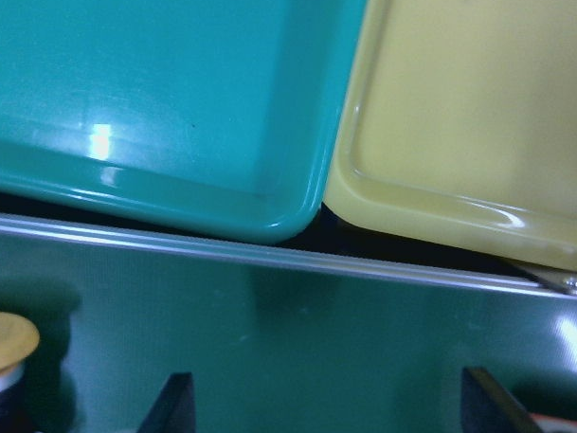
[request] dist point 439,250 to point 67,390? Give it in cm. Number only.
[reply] 18.4
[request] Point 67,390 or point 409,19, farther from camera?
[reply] point 409,19
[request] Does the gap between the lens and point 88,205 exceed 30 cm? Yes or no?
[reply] no
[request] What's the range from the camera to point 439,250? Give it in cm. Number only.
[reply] 22.8
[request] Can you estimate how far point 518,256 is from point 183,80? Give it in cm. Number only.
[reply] 19.1
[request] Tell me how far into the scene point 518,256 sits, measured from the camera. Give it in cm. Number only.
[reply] 22.0
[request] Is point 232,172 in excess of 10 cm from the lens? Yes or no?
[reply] yes
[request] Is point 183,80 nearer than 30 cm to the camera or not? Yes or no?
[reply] yes
